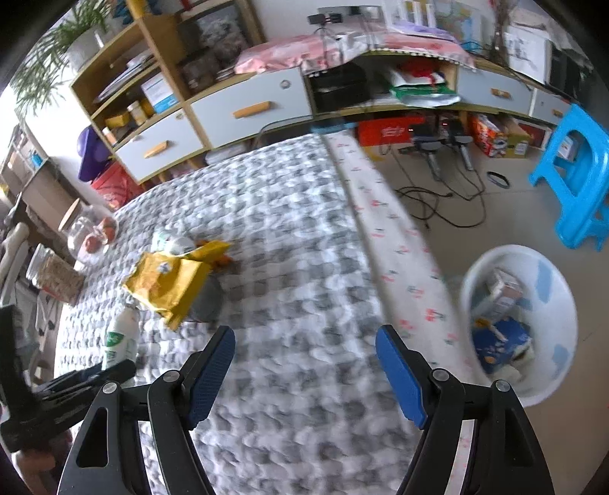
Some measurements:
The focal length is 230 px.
<question>Distance, the spot at (442,136) to the yellow bag near (167,281) in centimetres?</question>
<answer>97.4 cm</answer>
<question>How far from the bottle near (120,338) is the spot at (157,239) in centimetres?</question>
<answer>15.3 cm</answer>
<question>Estimate how far the spot at (123,360) lies from the spot at (138,243) in the physical scene. Use centimetres.</question>
<answer>25.1 cm</answer>
<question>Compare the depth of the spot at (193,168) and the yellow bag near (167,281). Which is farther?</question>
<answer>The spot at (193,168)</answer>
<question>camera to the bottle near (120,338) longer than camera to the spot at (138,243)?</question>
<answer>No</answer>
